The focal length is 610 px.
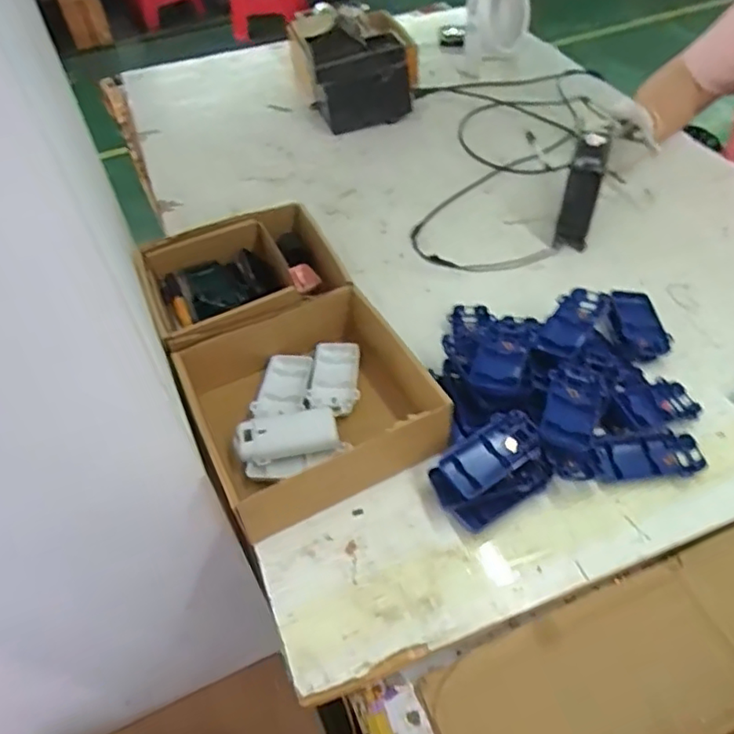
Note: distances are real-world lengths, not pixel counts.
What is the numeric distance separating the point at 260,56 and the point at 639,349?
0.985 metres

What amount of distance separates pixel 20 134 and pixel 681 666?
653 millimetres

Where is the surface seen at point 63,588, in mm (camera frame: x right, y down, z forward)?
(-295, 215, 592)

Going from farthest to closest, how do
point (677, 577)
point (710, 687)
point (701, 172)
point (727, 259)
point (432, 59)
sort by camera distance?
1. point (432, 59)
2. point (701, 172)
3. point (727, 259)
4. point (677, 577)
5. point (710, 687)

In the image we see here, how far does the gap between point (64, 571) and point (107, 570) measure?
0.039 m

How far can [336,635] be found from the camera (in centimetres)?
47.6

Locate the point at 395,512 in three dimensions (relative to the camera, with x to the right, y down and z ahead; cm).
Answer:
(2.6, 13.0, 54.4)

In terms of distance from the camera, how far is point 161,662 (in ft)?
2.394

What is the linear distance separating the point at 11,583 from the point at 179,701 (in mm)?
380

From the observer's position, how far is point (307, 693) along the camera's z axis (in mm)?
450

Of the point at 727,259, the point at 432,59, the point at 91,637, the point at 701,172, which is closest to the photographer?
the point at 91,637

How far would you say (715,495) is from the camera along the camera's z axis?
1.766 feet

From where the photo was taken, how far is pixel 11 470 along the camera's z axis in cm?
53.3

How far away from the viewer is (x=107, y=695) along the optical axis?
726 millimetres

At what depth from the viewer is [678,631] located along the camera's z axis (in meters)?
0.475

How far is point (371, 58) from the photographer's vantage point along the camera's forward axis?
37.73 inches

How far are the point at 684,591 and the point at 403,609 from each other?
23.0cm

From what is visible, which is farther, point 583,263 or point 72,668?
point 583,263

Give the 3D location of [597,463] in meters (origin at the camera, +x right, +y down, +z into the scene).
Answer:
(0.202, 0.084, 0.534)

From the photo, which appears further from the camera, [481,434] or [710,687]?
[481,434]

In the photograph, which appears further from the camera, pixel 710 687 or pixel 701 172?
pixel 701 172

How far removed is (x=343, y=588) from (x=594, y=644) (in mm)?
203

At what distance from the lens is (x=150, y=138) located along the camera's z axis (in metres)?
1.039
